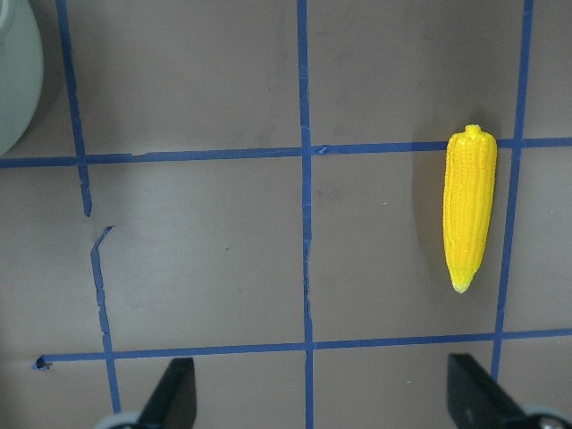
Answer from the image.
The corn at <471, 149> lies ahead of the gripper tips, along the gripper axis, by 27.1 centimeters.
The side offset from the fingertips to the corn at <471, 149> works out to 17.1 centimeters right.
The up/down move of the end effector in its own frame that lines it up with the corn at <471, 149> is 9.7 centimeters up.
